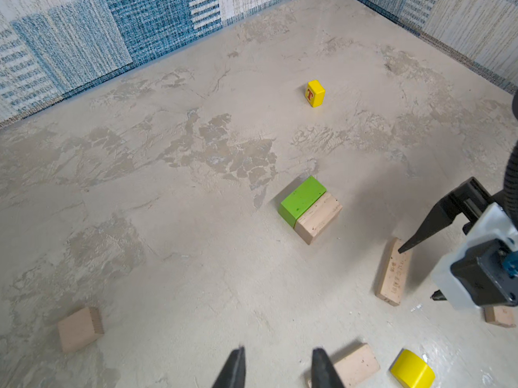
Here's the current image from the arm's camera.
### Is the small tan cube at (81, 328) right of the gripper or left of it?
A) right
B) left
B)

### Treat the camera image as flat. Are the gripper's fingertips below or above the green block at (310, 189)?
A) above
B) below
B)

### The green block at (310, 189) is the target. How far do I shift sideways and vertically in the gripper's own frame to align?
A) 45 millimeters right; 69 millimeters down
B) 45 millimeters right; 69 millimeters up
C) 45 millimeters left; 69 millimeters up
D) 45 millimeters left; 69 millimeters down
A)

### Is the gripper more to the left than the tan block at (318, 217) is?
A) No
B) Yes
B)

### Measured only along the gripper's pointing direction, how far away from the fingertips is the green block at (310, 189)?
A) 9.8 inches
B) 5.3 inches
A)

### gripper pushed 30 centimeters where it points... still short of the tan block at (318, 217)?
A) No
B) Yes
A)

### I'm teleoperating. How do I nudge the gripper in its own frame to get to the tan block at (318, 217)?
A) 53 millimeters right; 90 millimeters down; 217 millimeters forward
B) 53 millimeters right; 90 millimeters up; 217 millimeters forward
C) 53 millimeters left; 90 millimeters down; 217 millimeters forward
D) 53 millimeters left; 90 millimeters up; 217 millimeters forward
A)

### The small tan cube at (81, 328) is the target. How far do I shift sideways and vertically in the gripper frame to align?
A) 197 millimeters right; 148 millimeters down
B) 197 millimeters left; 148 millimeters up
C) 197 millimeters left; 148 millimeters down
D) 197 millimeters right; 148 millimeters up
C)

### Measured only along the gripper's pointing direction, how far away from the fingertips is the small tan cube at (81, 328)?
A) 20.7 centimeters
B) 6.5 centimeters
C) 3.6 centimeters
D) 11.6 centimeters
D)

